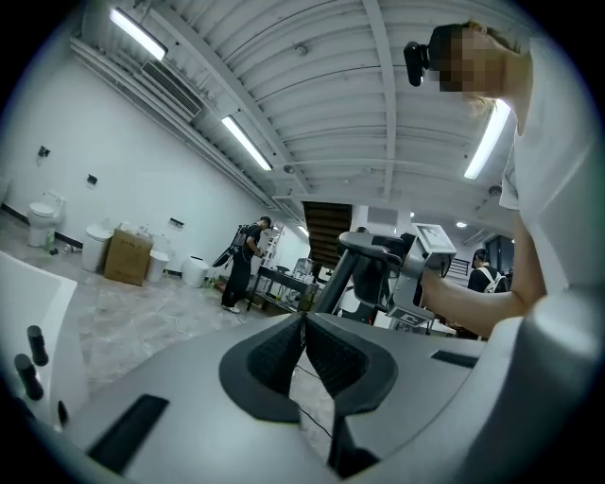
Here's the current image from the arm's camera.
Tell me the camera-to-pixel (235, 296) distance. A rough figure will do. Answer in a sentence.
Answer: The distance between the lens and pixel (235, 296) is 2.1 m.
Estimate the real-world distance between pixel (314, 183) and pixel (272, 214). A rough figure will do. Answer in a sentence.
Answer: A string stretched from pixel (314, 183) to pixel (272, 214) would measure 2.0 m.
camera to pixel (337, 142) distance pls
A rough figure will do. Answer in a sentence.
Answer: The range from the camera to pixel (337, 142) is 1.9 m.
